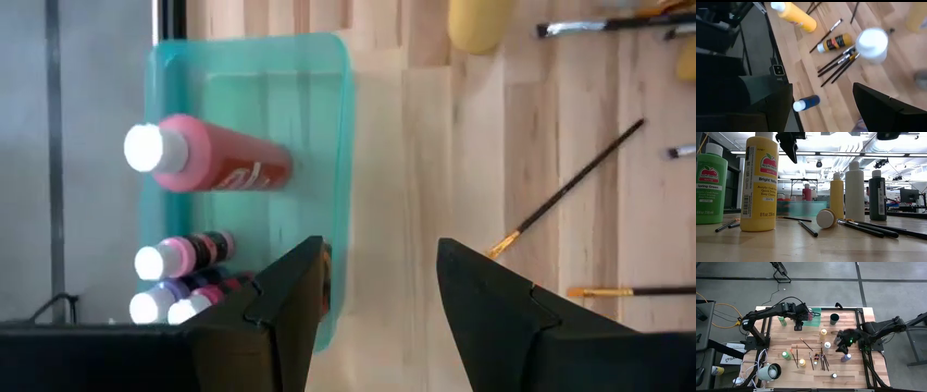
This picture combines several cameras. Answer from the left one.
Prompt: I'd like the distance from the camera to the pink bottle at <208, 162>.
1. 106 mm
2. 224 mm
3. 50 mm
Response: 2. 224 mm

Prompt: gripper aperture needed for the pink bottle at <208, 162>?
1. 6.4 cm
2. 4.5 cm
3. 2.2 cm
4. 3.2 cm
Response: 2. 4.5 cm

